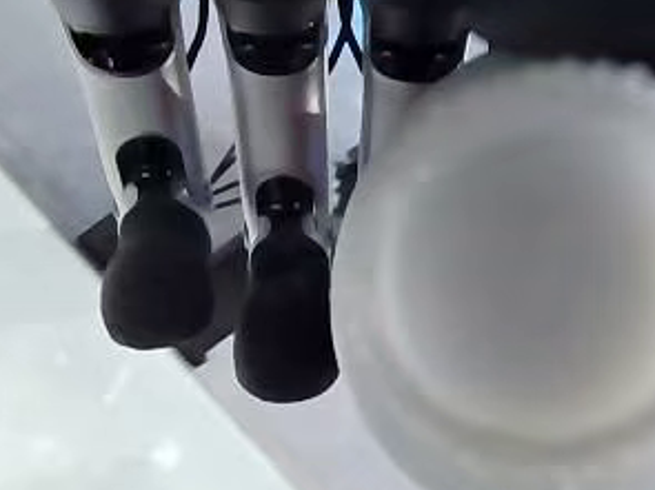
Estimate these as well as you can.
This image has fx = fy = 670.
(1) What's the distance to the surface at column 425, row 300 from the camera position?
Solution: 7.5 cm
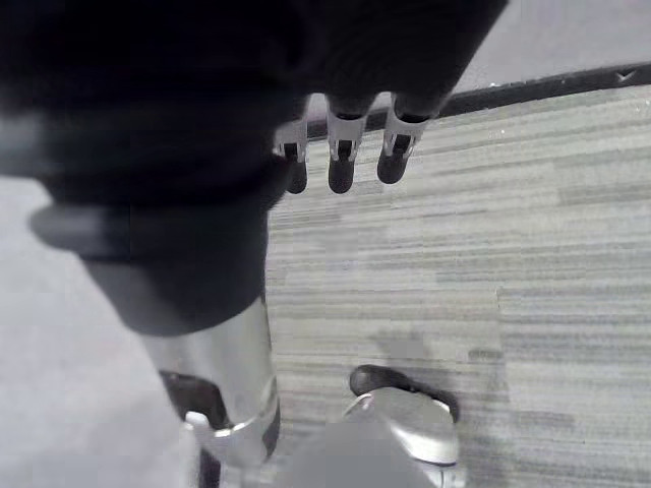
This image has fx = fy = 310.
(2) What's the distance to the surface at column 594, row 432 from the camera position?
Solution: 46.8 cm
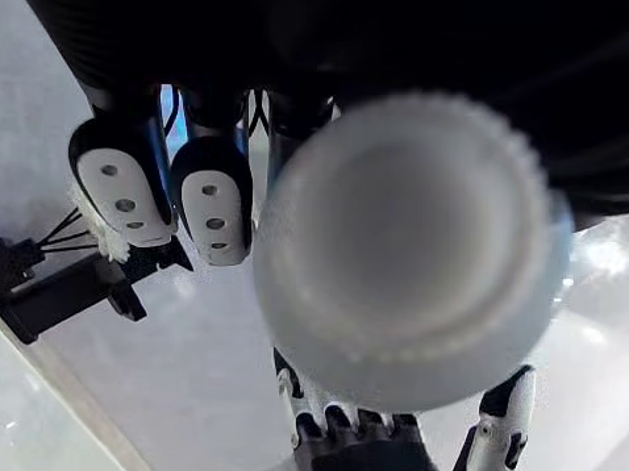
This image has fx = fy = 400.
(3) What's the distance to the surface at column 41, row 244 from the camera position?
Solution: 42.5 cm
